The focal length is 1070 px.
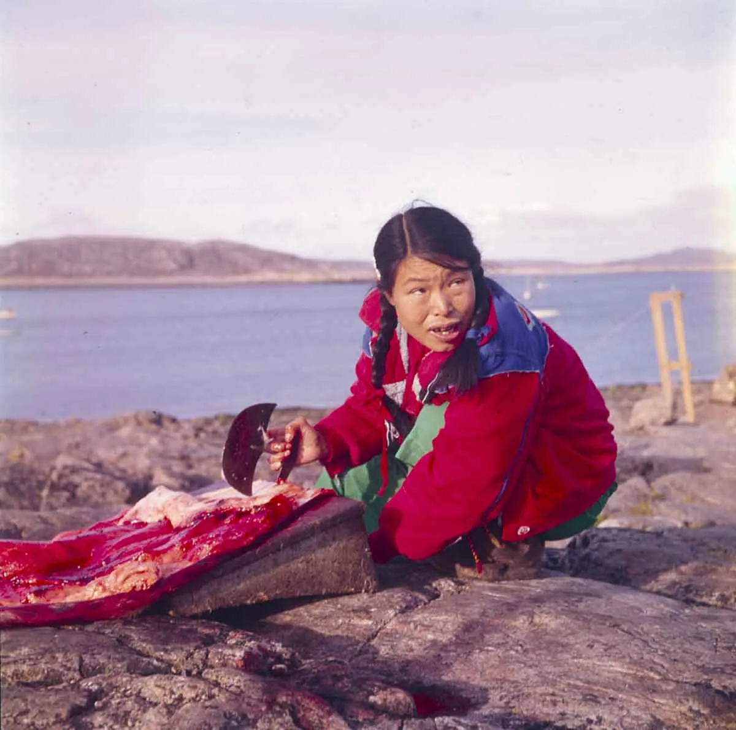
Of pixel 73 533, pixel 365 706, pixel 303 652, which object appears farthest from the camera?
pixel 73 533

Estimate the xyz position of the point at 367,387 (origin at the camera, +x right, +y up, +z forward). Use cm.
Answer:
(0, -9, 423)

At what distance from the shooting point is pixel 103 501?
694cm

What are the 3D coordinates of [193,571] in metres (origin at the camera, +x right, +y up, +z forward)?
(-0.55, -0.65, 3.36)

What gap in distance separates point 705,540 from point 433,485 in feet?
6.23

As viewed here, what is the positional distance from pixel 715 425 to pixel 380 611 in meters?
7.25

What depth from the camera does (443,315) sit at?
370cm

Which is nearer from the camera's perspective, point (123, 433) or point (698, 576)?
point (698, 576)

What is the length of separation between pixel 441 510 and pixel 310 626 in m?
0.63

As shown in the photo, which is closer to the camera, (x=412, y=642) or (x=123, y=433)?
(x=412, y=642)

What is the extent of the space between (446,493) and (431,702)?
919 mm

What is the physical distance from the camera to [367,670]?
10.4 ft

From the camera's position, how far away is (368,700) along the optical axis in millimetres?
2840

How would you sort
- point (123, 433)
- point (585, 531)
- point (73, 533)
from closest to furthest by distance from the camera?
point (73, 533) → point (585, 531) → point (123, 433)

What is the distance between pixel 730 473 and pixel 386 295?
4.16 meters

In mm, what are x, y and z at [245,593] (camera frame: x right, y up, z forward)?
(-400, -746, 3494)

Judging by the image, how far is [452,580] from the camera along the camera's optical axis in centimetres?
398

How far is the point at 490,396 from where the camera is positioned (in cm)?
365

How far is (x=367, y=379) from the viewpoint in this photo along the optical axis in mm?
4219

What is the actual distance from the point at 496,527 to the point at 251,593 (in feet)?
3.29

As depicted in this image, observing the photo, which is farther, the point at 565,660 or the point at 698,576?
the point at 698,576

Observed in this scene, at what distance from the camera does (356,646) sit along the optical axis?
11.0 feet

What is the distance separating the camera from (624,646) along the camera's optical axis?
3.37 metres
